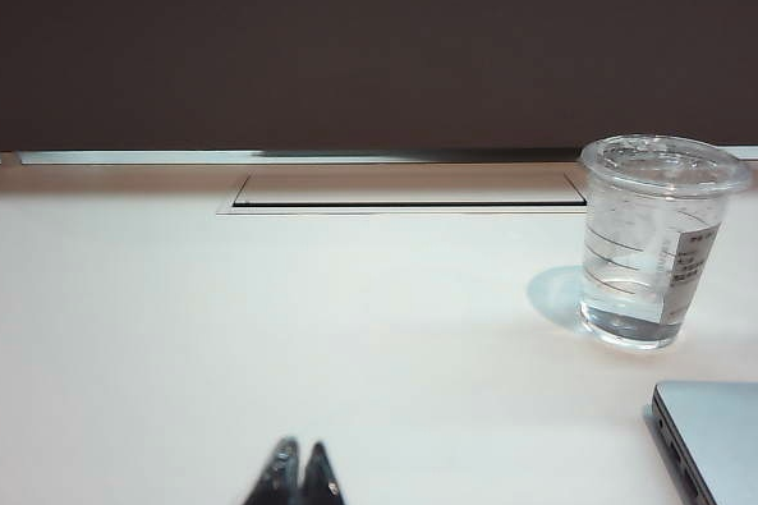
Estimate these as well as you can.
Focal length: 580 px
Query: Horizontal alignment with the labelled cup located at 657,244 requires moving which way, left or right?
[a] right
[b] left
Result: [a]
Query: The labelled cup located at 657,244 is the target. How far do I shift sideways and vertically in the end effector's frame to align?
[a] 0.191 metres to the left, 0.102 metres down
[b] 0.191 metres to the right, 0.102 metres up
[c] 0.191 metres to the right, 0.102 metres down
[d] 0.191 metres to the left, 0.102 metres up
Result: [c]
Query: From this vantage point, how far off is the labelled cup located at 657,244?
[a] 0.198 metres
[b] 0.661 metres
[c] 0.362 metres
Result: [c]
